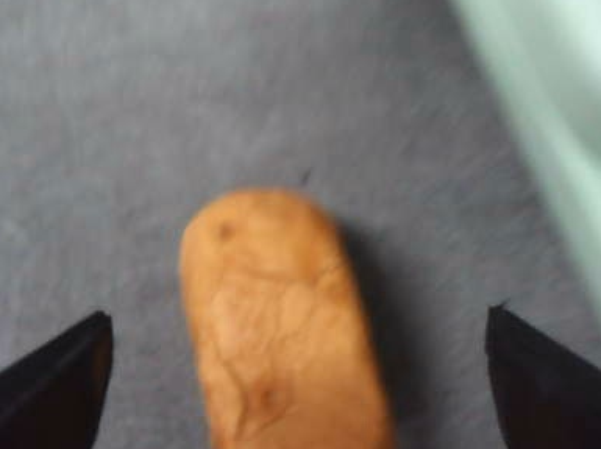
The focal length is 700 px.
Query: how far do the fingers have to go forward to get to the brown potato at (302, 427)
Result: Around 0.026 metres
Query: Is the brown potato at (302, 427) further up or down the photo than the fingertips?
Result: Down
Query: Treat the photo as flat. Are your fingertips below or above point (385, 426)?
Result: Above
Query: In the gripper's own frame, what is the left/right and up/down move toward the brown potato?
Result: 0.000 metres left, 0.043 metres down
